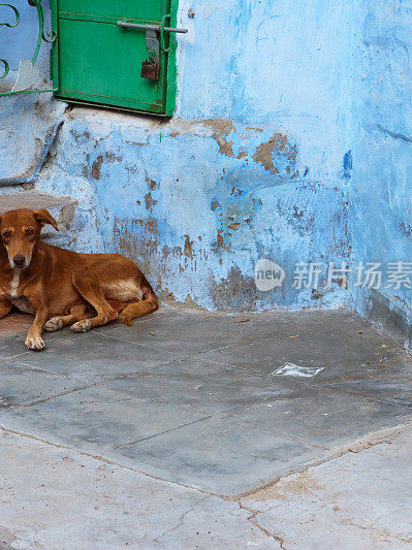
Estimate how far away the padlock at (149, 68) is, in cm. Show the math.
Edge pixels: (150, 55), (150, 80)
Physical size ≈ 16.6 cm
Apparent size = 80 - 55 = 25 px
Focal length ≈ 940 px
Depth = focal length × physical size / apparent size = 940 × 16.6 / 25 = 624.2 cm
